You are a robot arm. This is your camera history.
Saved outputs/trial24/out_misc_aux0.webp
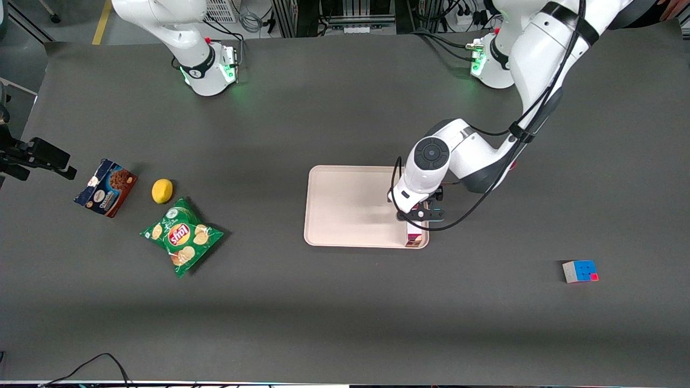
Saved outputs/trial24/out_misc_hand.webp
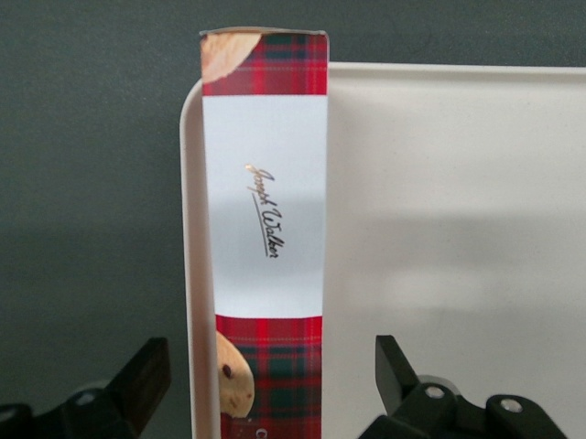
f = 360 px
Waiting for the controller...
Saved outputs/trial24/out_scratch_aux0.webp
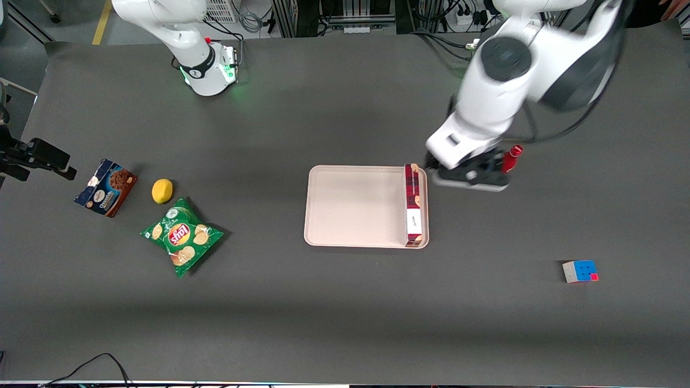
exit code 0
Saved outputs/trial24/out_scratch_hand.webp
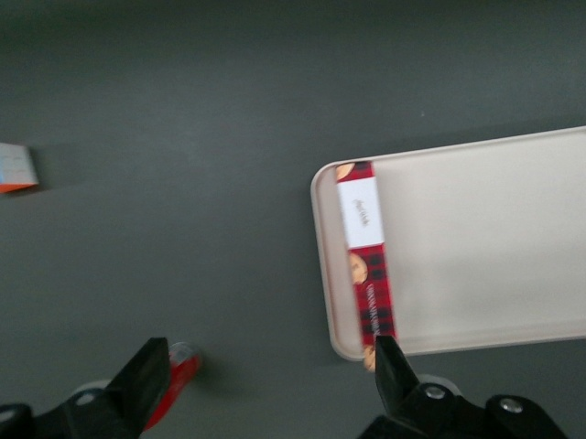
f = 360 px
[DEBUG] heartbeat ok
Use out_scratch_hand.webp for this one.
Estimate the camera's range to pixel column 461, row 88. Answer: 44.2 centimeters
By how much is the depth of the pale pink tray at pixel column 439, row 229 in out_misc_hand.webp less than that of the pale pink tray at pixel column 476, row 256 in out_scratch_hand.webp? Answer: 25.9 centimeters
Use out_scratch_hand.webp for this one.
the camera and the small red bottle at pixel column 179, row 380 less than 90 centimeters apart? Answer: yes
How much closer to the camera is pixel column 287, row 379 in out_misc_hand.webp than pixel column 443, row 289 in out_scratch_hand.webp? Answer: 34.1 centimeters
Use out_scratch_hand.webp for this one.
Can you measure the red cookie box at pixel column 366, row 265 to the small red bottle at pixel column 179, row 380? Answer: 28.3 centimeters
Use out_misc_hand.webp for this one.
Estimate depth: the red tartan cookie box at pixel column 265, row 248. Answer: 11.5 centimeters
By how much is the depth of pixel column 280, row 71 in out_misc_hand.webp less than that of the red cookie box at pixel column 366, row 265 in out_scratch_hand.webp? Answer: 27.8 centimeters
